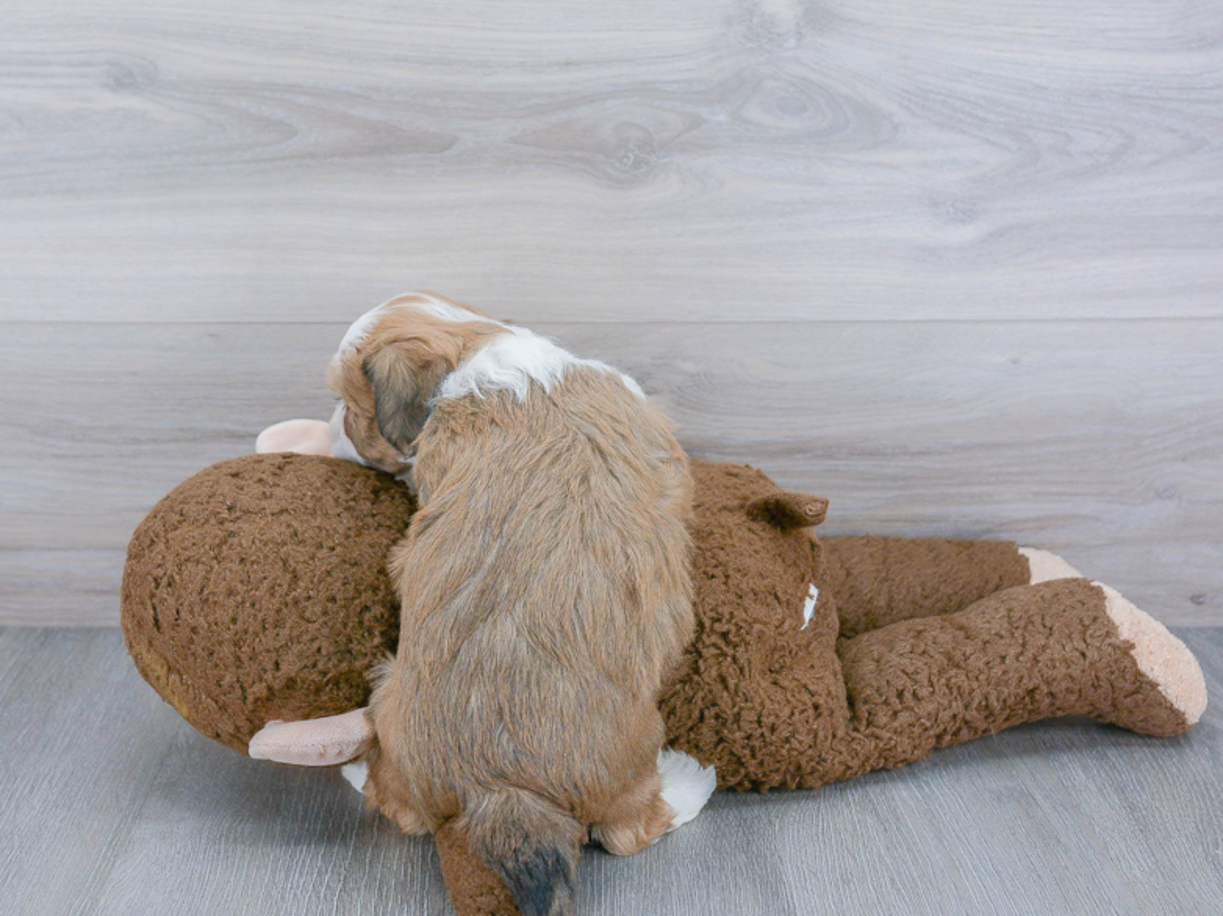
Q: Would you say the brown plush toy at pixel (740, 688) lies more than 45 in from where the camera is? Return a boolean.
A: False
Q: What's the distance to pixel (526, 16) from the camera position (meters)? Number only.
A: 0.685
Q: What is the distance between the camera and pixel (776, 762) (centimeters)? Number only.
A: 62.2
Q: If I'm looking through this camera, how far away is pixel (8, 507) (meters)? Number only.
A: 0.772
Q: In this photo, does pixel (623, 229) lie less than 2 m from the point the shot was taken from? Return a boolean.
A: True
